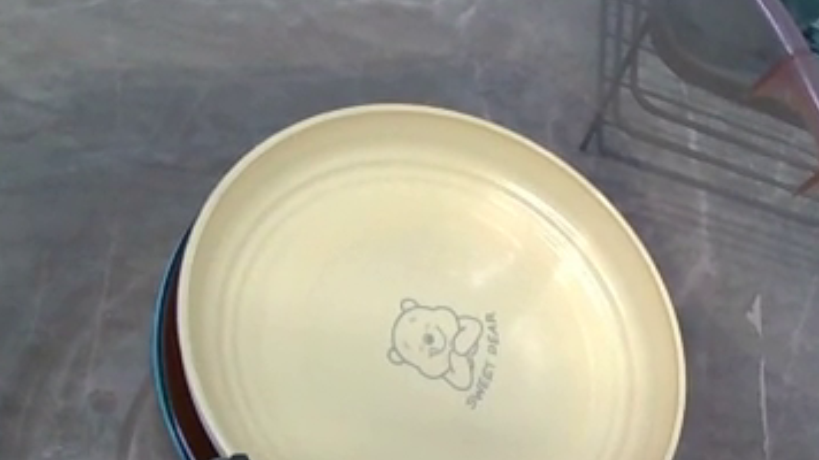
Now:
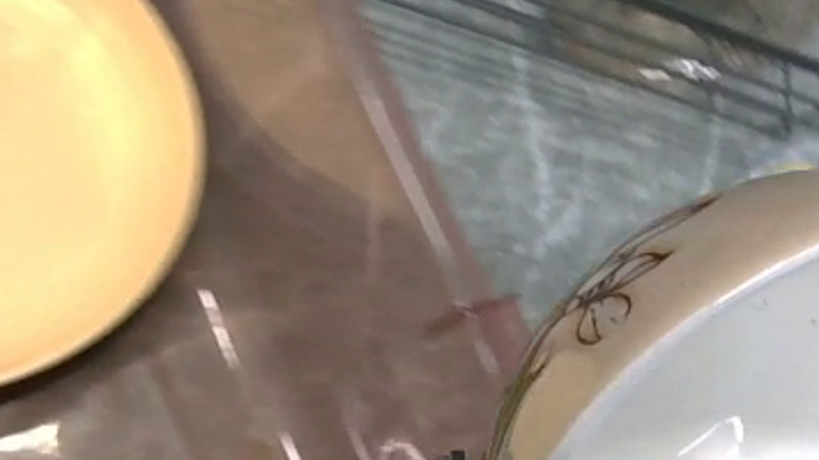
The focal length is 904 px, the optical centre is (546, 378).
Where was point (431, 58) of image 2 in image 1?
[792, 256]
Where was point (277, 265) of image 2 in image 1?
[694, 450]
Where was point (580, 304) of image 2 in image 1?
moved
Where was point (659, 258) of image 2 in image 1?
moved
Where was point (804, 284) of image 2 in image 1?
out of view
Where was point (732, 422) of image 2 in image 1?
out of view
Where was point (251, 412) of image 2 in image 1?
out of view
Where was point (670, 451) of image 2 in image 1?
out of view
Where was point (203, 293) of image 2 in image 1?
out of view
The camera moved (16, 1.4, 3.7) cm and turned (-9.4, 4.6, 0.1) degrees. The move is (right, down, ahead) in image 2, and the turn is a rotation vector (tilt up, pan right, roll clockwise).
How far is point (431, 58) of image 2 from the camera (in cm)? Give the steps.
Same point in image 1: (792, 256)
Lens distortion: small
Without the rotation = (792, 256) rotated by (9.4, -4.6, -0.1) degrees = (722, 104)
Shift in x = 722 - 431 = 291 px
Pixels from centre = 722 - 546 = 176 px
Depth = (focal length * move right - pixels from centre * move ahead) / shift = (904 * 16 - 176 * 3.7) / 291 = (14464 - 651.2) / 291 = 13812.8 / 291 = 47.5 cm
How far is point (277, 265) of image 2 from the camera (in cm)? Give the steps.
Same point in image 1: (694, 450)
Lens distortion: small
Without the rotation = (694, 450) rotated by (9.4, -4.6, -0.1) degrees = (620, 301)
Shift in x = 620 - 277 = 343 px
Pixels from centre = 620 - 546 = 74 px
Depth = (focal length * move right - pixels from centre * move ahead) / shift = (904 * 16 - 74 * 3.7) / 343 = (14464 - 273.8) / 343 = 14190.2 / 343 = 41.4 cm
